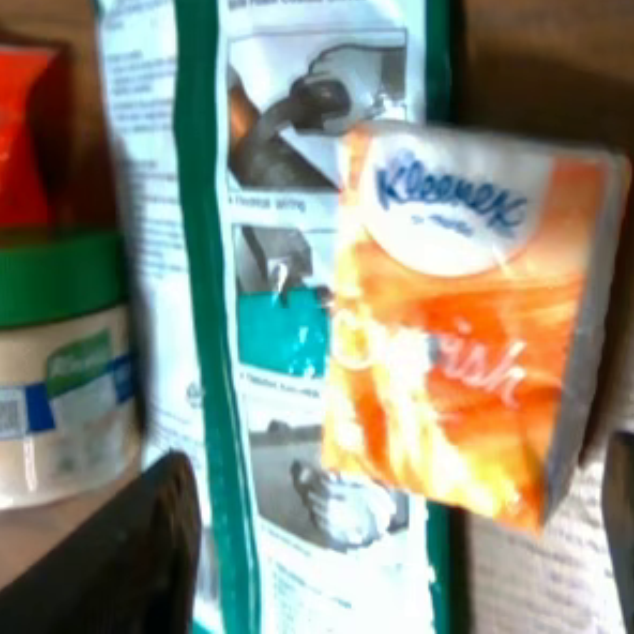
**Would you mind estimating how wide the orange Kleenex tissue pack at column 478, row 215 is (inches)? No need to be exact. Answer in a sentence.**
The true width of the orange Kleenex tissue pack at column 478, row 215 is 2 in.

